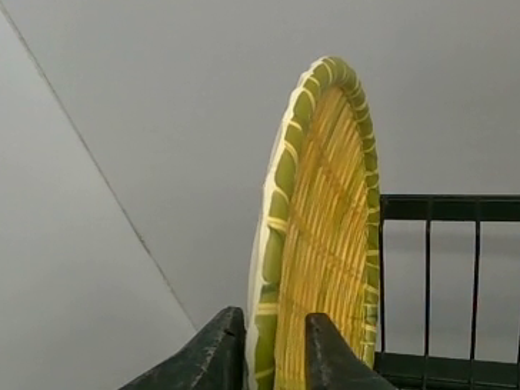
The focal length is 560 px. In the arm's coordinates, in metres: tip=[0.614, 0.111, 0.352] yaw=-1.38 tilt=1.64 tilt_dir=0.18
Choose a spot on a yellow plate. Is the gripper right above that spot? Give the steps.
Yellow plate: pixel (312, 270)
Where the gripper would land: (273, 324)
Error right in the picture ≈ 0.007 m
Error up in the picture ≈ 0.036 m
Picture right, in the arm's axes = (cos(yaw), sin(yaw)) = (cos(-1.38), sin(-1.38)) = (0.190, -0.982)
Picture up, in the arm's axes = (-sin(yaw), cos(yaw)) = (0.982, 0.190)
Move = error right · picture right + error up · picture up = 0.007 · (0.190, -0.982) + 0.036 · (0.982, 0.190) = (0.037, 0.000) m
New position = tip + move = (0.614, 0.111) + (0.037, 0.000) = (0.651, 0.111) m
Distance to move = √(0.037² + 0.000²) = 0.037 m
Lined up (within 0.02 m)? 0.037 ≥ 0.02, so no
